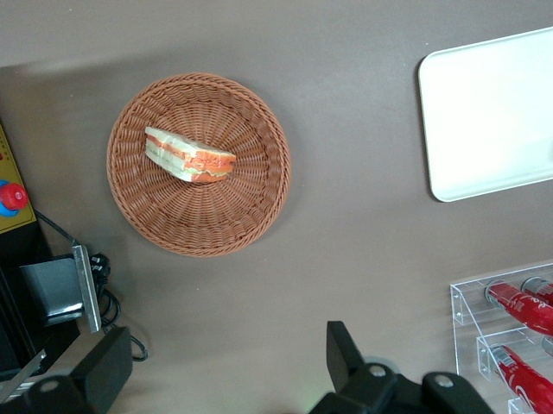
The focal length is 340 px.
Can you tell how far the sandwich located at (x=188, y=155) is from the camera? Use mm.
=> 460mm
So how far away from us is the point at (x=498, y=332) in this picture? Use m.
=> 0.698m
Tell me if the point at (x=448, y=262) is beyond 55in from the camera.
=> No
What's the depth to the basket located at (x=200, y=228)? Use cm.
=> 59.5cm
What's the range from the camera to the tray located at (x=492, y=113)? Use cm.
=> 59.9cm
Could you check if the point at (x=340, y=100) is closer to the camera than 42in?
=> Yes
